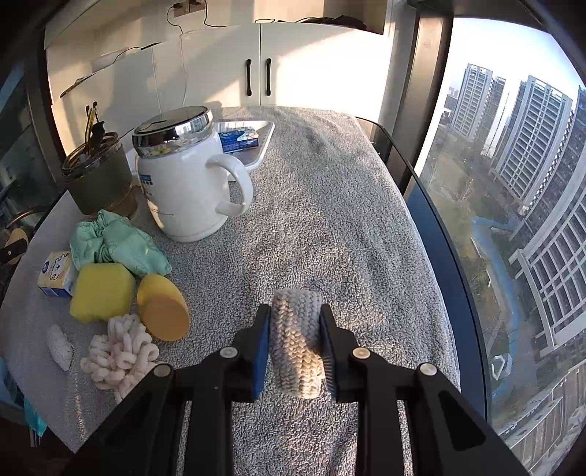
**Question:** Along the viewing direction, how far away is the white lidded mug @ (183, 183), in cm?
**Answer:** around 17 centimetres

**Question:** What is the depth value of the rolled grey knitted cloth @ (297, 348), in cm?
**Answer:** around 10 centimetres

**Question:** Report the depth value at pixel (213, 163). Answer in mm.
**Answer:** around 169 millimetres

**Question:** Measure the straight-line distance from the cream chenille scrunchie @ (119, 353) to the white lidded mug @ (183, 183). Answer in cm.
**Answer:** around 14 centimetres

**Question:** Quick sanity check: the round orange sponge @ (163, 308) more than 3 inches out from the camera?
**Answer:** yes

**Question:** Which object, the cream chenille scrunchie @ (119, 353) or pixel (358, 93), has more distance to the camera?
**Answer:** pixel (358, 93)

